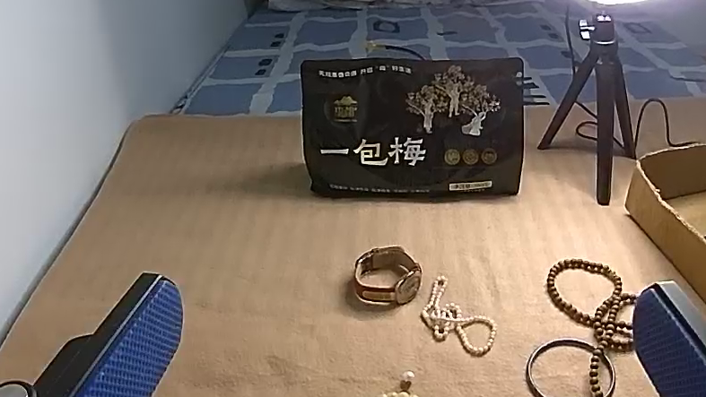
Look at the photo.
* **length of the black snack bag:** 24 cm
* **the black snack bag width:** 14 cm
* **the tripod at pixel (x=612, y=100) distance to camera:** 59 cm
